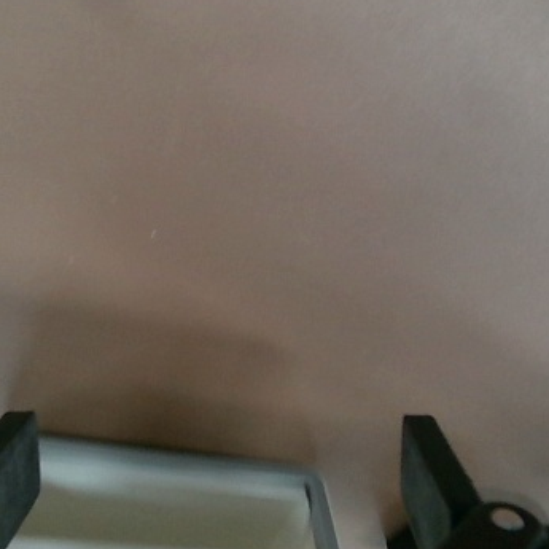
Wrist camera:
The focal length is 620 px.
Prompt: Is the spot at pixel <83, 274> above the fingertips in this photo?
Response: Yes.

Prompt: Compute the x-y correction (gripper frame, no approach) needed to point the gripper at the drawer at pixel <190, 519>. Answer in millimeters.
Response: You'd move 51 mm left and 242 mm down.

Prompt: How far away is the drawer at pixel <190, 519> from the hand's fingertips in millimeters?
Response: Close to 439 mm.

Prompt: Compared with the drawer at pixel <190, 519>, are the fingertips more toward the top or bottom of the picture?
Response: The fingertips are closer to the top edge than the drawer at pixel <190, 519>.

